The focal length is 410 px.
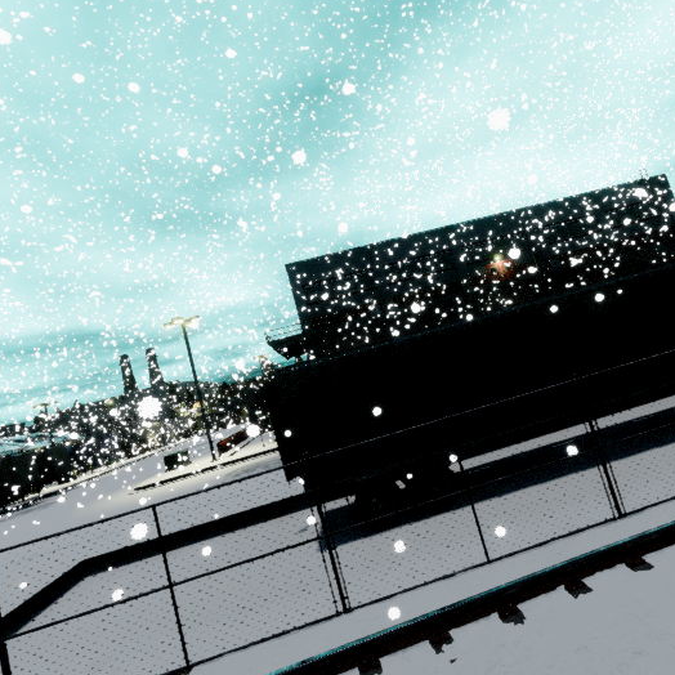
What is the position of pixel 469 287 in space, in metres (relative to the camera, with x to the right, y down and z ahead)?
(12.98, -4.88, 39.42)

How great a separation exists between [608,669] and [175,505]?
57.9ft

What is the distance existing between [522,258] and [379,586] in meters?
40.3

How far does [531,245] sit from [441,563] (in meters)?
40.5

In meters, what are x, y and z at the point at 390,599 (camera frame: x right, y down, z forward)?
(0.73, 3.48, 5.47)

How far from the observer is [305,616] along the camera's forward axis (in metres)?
5.78

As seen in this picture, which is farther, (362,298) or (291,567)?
(362,298)

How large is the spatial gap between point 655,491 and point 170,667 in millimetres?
7526

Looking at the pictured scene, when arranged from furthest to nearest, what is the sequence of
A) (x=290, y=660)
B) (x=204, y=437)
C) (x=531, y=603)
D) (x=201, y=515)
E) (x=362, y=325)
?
1. (x=204, y=437)
2. (x=362, y=325)
3. (x=201, y=515)
4. (x=290, y=660)
5. (x=531, y=603)

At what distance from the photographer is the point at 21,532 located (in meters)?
22.9

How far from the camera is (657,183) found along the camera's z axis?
4149 cm

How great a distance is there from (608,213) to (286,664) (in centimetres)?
4931

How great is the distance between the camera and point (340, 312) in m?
39.0

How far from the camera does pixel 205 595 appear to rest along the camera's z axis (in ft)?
27.4

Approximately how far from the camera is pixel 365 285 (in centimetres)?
3952

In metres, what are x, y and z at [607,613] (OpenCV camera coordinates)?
(2.64, 2.68, 3.88)

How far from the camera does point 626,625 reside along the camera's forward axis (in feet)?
12.0

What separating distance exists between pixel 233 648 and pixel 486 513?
5.17m

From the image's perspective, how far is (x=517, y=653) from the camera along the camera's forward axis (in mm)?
3734

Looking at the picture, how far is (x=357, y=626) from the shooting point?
16.1 ft

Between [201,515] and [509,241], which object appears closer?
[201,515]

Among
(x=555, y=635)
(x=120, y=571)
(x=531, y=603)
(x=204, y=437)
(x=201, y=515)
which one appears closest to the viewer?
(x=555, y=635)

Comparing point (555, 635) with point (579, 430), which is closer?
point (555, 635)
